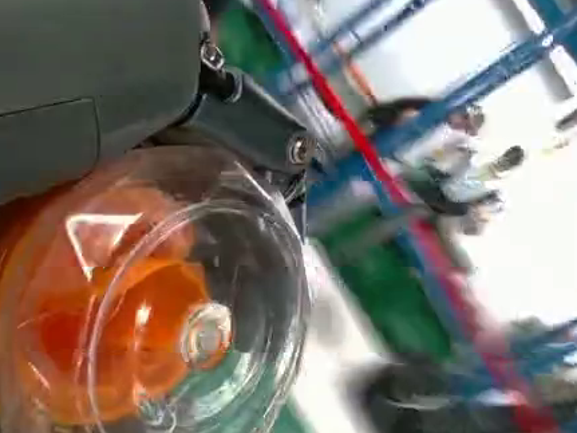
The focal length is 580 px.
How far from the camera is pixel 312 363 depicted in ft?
3.298

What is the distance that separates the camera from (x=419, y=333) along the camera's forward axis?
8.331 feet

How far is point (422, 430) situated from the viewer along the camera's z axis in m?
1.015

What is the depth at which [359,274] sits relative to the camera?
2.649 m
